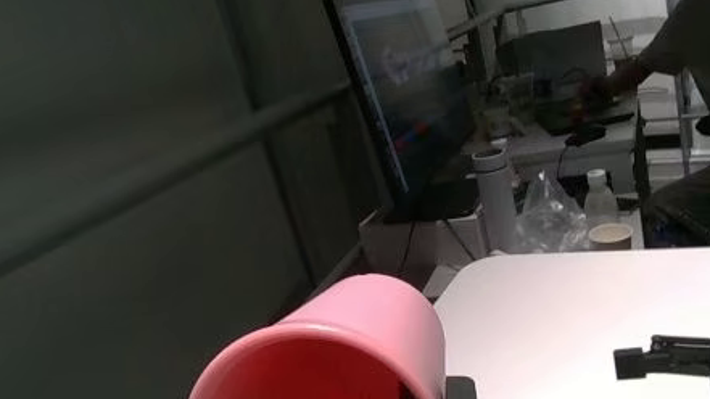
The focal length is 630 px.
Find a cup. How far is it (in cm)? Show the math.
Location: (610, 235)
Edges: (588, 236), (631, 236)
Size in the image = 631 - 588 = 43 px
Real size ≈ 7.3 cm
Depth = focal length · real size / size in the image = 630 · 7.3 / 43 = 107.0 cm
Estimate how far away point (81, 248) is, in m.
0.952
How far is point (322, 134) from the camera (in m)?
1.694
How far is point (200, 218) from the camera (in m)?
1.218
